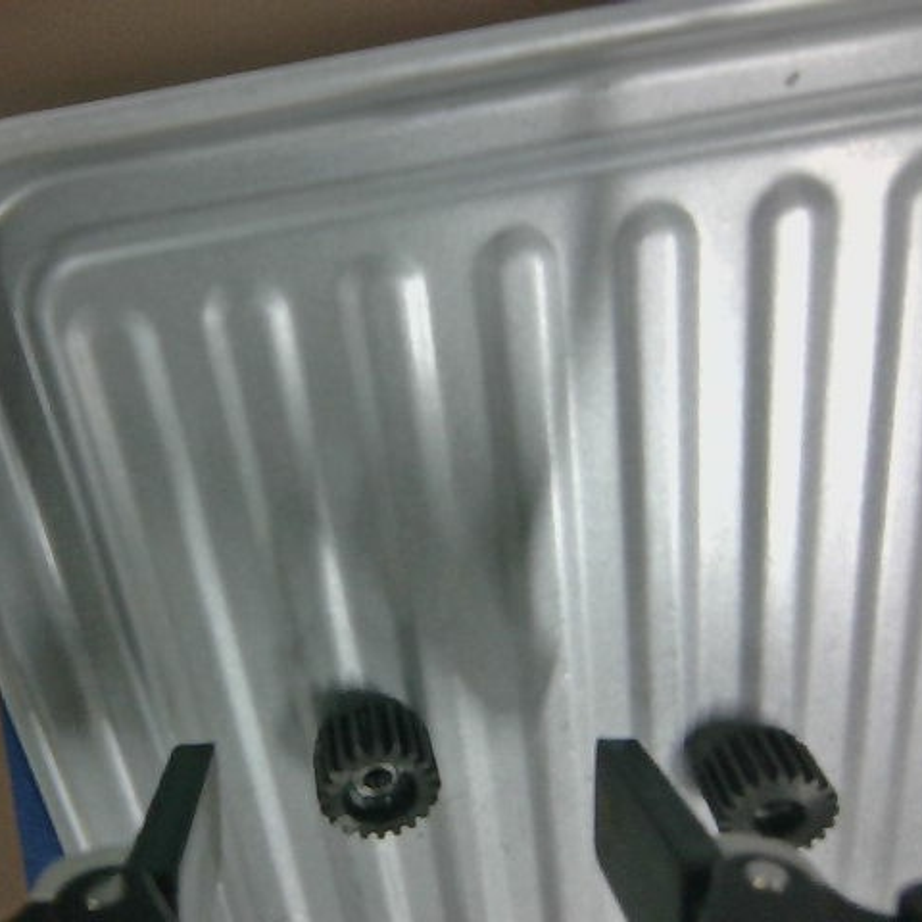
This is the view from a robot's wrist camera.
From the fingertips, the distance to the small dark bearing gear at pixel (375, 767) comes to 0.4 inches.
